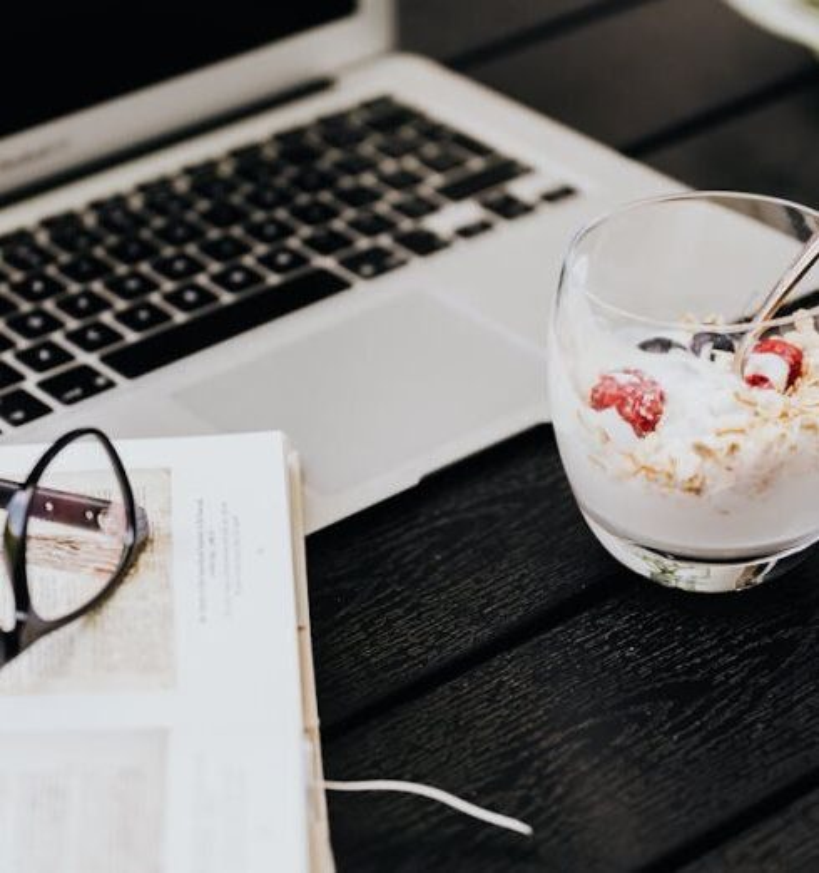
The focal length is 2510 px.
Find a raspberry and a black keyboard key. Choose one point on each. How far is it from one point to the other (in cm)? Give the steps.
Raspberry: at (630, 398), depth ≈ 67.5 cm
Black keyboard key: at (224, 323), depth ≈ 82.5 cm
Gap across the image ≈ 12.3 cm
Depth gap = 82.5 - 67.5 = 15.0 cm
Straight-line distance = sqrt(gap across the image^2 + depth gap^2) = sqrt(12.3^2 + 15.0^2) = 19.4 cm
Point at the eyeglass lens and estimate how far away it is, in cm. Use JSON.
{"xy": [74, 530], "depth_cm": 69.9}
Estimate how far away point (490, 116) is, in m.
0.945
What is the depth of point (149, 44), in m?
0.915
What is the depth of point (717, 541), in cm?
68.1
